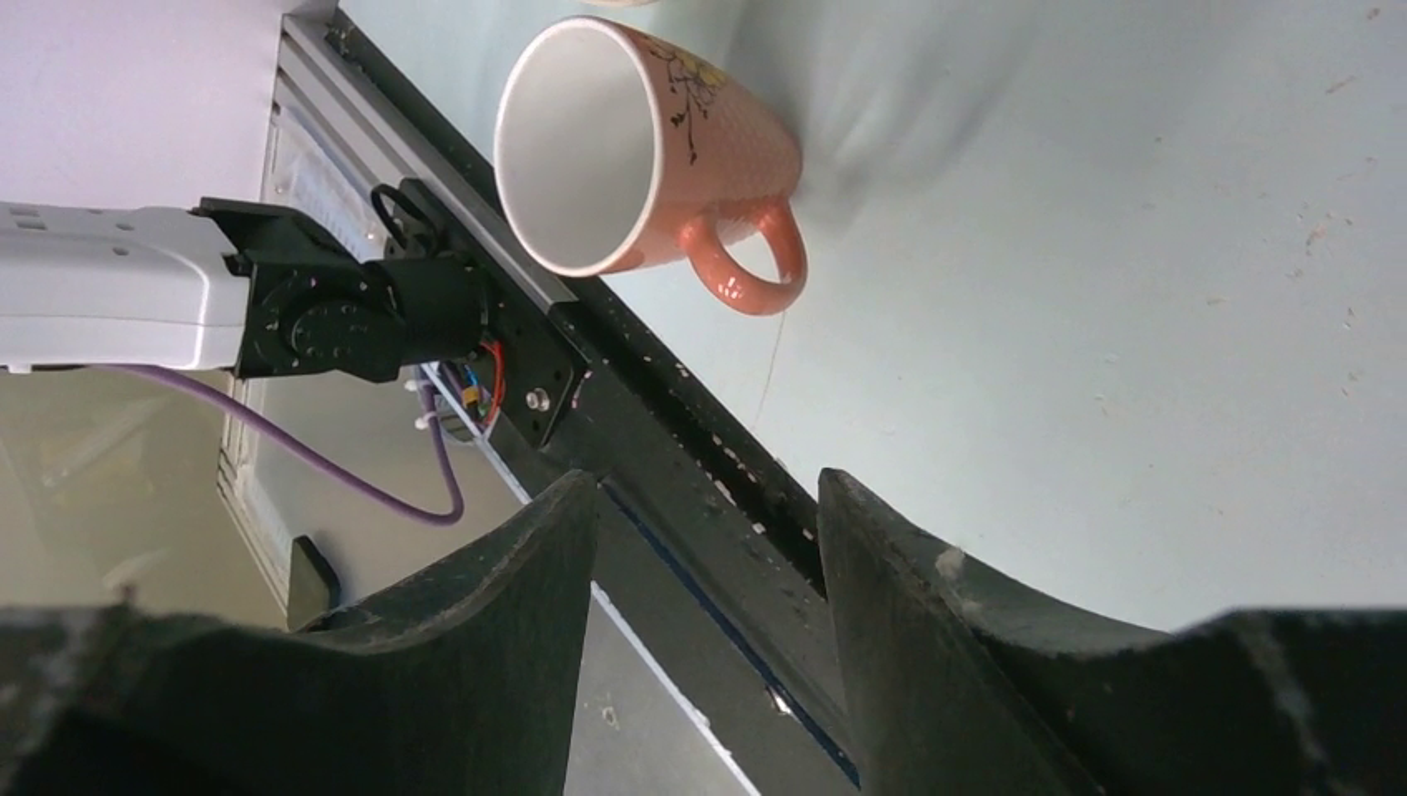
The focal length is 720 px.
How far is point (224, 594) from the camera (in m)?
0.93
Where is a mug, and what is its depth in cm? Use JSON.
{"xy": [705, 150], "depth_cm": 22.7}
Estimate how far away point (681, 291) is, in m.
0.35
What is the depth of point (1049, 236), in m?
0.24
